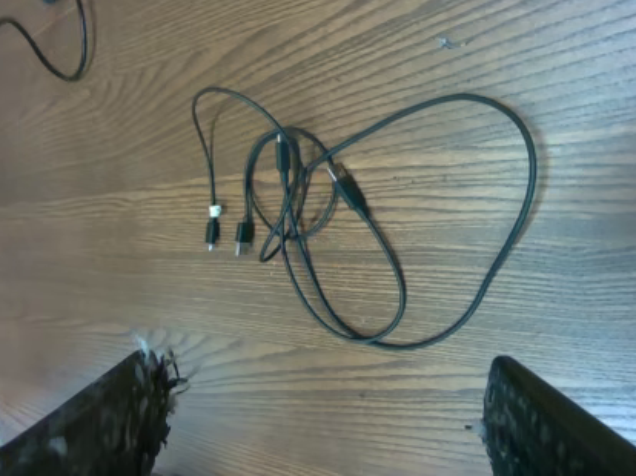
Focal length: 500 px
Question: From the tips of the fingers, how far is it to the small connector at pixel <243, 229>? Use cm. Digits only.
Answer: 37.3

